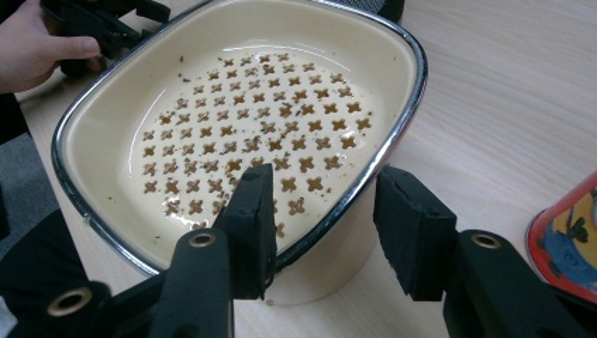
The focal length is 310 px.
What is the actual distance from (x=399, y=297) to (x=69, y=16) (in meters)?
0.407

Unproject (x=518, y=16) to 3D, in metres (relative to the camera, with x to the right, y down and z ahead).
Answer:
(0.222, -0.153, 0.305)

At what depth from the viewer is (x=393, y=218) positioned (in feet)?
0.282

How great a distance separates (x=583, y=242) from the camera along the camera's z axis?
14.5 centimetres

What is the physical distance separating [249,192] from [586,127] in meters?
0.275

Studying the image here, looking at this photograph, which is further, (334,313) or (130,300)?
(334,313)

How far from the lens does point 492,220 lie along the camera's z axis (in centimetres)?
20.6

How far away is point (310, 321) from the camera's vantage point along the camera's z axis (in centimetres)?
19.3

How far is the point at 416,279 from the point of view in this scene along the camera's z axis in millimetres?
76

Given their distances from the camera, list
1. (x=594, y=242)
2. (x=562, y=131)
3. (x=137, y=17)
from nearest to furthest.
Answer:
1. (x=594, y=242)
2. (x=562, y=131)
3. (x=137, y=17)

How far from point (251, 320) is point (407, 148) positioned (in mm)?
172

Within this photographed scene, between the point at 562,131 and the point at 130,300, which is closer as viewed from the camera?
the point at 130,300

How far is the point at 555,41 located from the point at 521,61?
4.0 centimetres

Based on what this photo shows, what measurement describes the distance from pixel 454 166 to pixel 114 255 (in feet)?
0.894

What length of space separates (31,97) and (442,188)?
47.5 cm

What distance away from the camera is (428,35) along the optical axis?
0.312m

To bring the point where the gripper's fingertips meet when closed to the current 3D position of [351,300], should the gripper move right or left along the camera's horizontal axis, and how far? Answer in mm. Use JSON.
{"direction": "right", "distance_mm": 25}

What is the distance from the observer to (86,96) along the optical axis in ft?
0.629

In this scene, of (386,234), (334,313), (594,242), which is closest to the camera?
(386,234)

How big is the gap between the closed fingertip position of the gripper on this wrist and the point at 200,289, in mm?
65

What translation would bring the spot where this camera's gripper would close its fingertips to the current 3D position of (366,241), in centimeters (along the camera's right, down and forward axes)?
(3.7, 4.2, 9.1)

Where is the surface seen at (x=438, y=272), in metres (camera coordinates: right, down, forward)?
(0.034, 0.025, 0.075)

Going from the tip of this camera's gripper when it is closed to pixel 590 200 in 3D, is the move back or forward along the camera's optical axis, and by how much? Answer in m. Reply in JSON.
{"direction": "forward", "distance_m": 0.027}

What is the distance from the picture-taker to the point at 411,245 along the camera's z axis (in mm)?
75

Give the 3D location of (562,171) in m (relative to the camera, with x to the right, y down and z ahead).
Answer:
(0.187, 0.002, 0.215)

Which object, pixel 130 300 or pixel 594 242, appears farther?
pixel 594 242

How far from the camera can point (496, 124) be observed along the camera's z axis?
244mm
